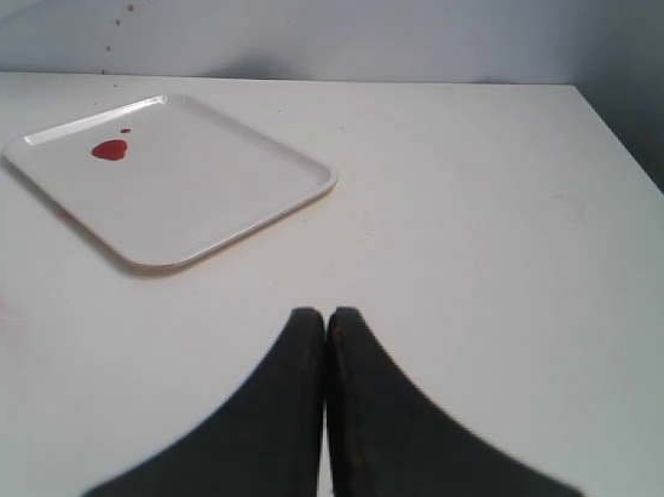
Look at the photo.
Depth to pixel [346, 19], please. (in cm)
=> Approx. 70.8 centimetres
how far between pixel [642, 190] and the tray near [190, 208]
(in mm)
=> Approx. 397 millimetres
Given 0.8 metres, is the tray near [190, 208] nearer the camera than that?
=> Yes
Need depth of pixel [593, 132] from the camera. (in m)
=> Approx. 0.637 metres
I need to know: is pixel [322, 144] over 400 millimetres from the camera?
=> Yes
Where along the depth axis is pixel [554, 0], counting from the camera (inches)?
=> Approx. 26.8 inches
